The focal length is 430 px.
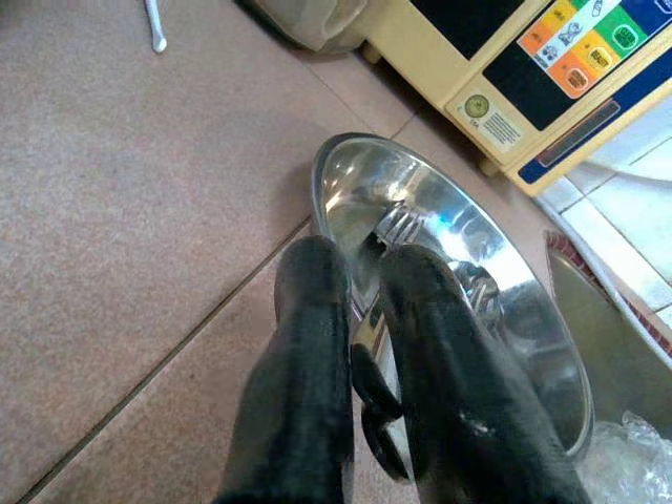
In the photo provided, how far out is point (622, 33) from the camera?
305 millimetres

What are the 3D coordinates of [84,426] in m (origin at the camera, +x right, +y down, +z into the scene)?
(-0.057, 0.040, 0.095)

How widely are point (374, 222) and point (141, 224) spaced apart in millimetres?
124

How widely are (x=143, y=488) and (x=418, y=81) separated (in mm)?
353

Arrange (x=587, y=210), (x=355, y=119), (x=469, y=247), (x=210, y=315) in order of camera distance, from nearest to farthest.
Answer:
(x=210, y=315) < (x=469, y=247) < (x=355, y=119) < (x=587, y=210)

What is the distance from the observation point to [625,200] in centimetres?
51.5

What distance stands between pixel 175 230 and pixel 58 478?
7.7 cm

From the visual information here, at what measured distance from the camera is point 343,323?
0.07 m

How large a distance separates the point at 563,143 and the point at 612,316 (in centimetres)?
24.7

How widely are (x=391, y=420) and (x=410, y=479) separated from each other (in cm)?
1.3

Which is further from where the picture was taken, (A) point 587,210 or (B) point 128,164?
(A) point 587,210

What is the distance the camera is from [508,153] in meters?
0.37

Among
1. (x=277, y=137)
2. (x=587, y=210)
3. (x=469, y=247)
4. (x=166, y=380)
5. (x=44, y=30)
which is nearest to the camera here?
(x=166, y=380)

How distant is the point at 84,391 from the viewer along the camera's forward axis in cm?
9.9

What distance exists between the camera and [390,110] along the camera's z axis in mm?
352

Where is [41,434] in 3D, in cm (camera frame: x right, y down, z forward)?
(-6.3, 3.9, 8.9)

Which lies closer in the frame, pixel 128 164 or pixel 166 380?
pixel 166 380

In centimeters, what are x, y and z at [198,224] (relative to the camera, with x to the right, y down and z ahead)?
(-4.9, -1.0, 15.0)

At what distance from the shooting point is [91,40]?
0.17m

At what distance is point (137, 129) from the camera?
0.16 m

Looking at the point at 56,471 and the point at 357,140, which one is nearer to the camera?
the point at 56,471

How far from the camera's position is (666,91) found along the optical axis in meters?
0.32

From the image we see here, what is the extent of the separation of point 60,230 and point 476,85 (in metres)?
0.33
